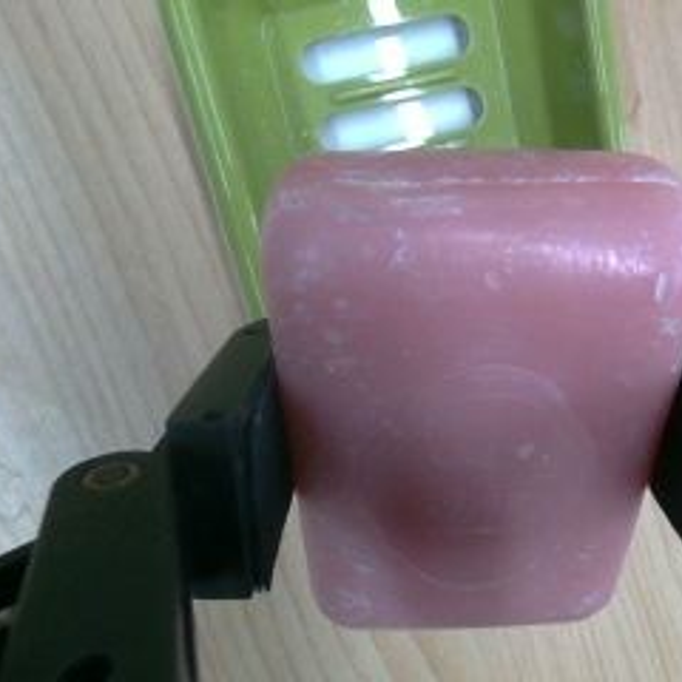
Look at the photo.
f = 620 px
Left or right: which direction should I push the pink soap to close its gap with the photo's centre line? left
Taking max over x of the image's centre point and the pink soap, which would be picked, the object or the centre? the object
